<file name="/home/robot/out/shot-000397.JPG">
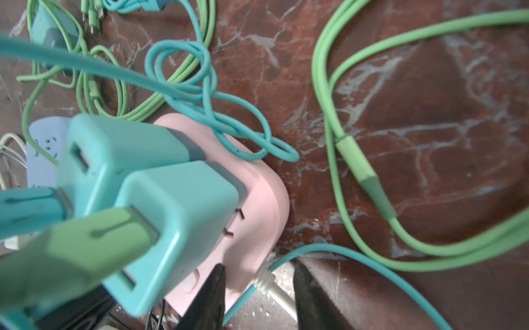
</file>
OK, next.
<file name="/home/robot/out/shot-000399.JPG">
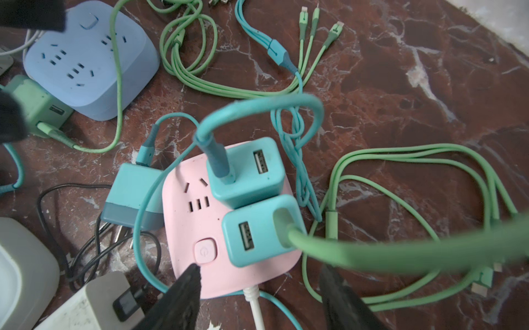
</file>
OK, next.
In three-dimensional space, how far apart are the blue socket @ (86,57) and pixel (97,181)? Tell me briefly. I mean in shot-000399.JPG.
approx 0.11 m
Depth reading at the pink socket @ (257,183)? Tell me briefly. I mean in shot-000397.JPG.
The camera is 0.09 m from the pink socket @ (257,183).
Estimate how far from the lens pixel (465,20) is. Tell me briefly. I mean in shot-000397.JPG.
0.08 m or so.
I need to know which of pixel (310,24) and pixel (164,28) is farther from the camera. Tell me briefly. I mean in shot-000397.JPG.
Pixel (164,28), by depth.
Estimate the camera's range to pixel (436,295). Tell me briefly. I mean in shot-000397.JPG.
Close to 0.09 m.
